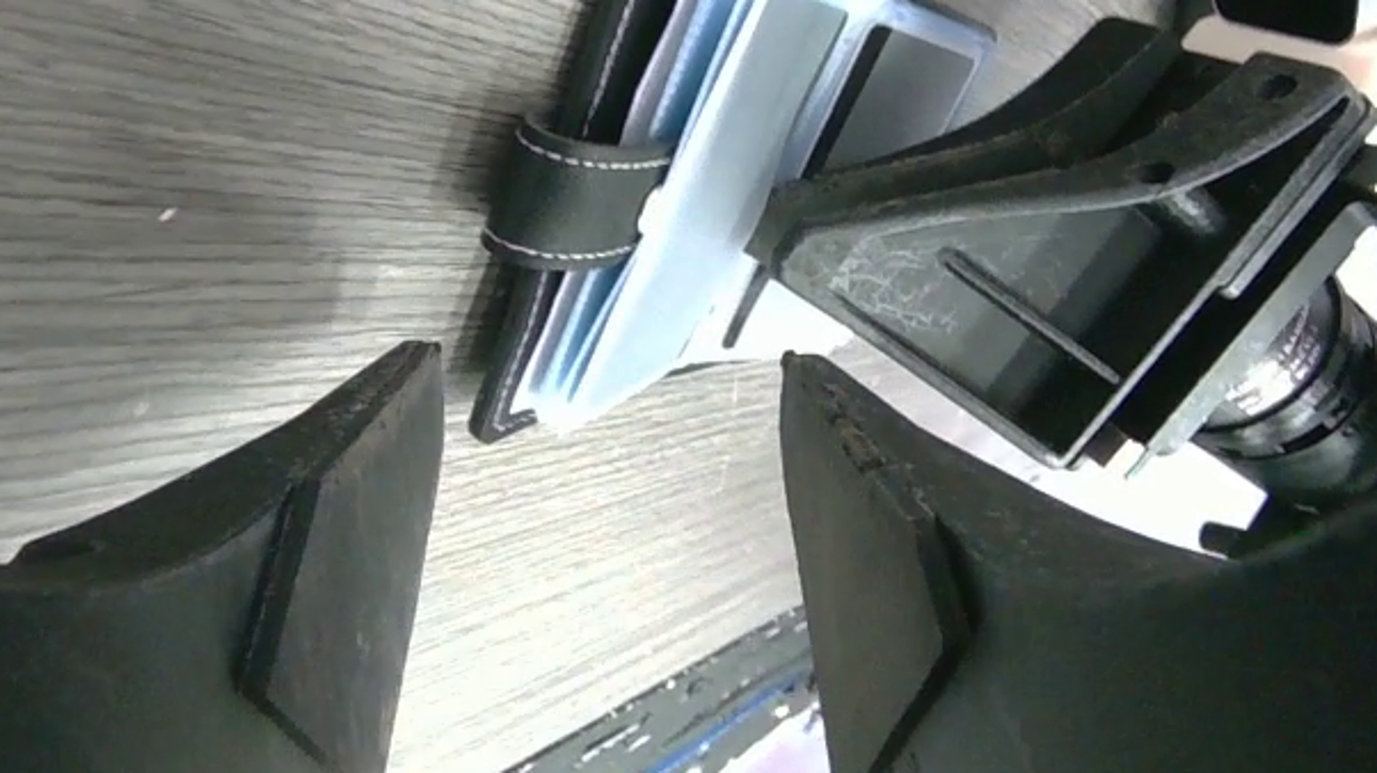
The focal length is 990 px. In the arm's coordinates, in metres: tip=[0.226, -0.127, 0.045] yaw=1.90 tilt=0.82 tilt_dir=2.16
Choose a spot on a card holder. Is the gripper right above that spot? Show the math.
Card holder: pixel (572, 186)
Spot straight below the gripper: (463, 261)
Offset right in the picture ≈ 0.013 m
Offset up in the picture ≈ 0.016 m
Picture right, in the arm's axes = (cos(yaw), sin(yaw)) = (cos(1.90), sin(1.90)) = (-0.323, 0.946)
Picture up, in the arm's axes = (-sin(yaw), cos(yaw)) = (-0.946, -0.323)
Move = offset right * picture right + offset up * picture up = 0.013 * (-0.323, 0.946) + 0.016 * (-0.946, -0.323) = (-0.019, 0.007) m
Target = tip + move = (0.226, -0.127) + (-0.019, 0.007) = (0.207, -0.120) m
Distance to move = sqrt((-0.019)^2 + 0.007^2) = 0.02025 m
Lined up (within 0.02 m)? 0.02025 >= 0.02, so no
